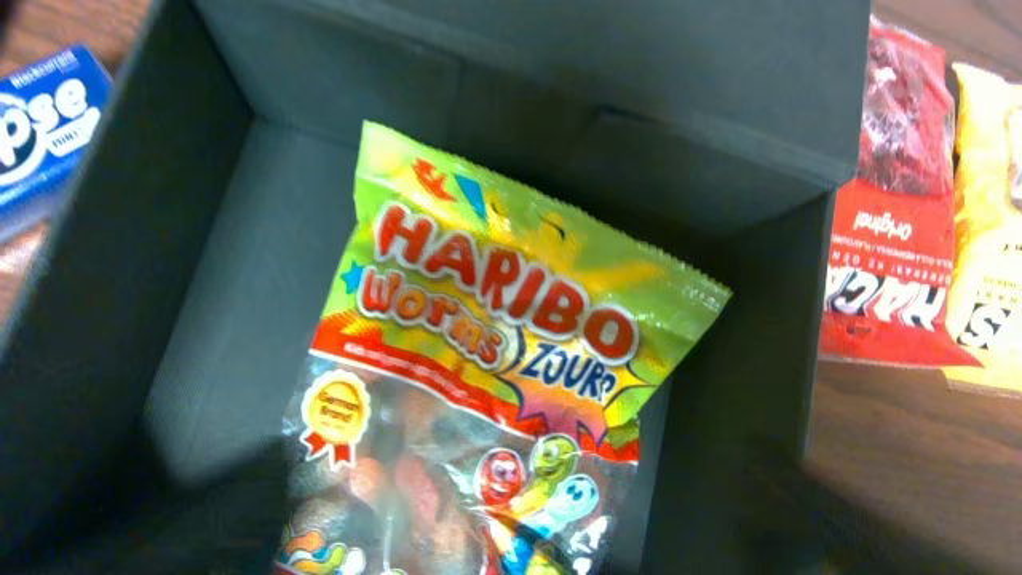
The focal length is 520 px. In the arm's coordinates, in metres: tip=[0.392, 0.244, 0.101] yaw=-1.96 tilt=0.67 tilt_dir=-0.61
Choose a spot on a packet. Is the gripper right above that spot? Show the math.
Packet: at (513, 321)
Spot straight below the gripper: (463, 439)
Gap right in the picture ≈ 0.017 m
Gap up in the picture ≈ 0.042 m
Picture right, in the arm's axes = (cos(yaw), sin(yaw)) = (cos(-1.96), sin(-1.96)) = (-0.379, -0.925)
Picture up, in the arm's axes = (-sin(yaw), cos(yaw)) = (0.925, -0.379)
Move = gap right · picture right + gap up · picture up = 0.017 · (-0.379, -0.925) + 0.042 · (0.925, -0.379) = (0.032, -0.032) m
New position = tip + move = (0.392, 0.244) + (0.032, -0.032) = (0.424, 0.212) m
Length of the move = √(0.032² + (-0.032)²) = 0.045 m
Lined up (within 0.02 m)? 0.045 ≥ 0.02, so no
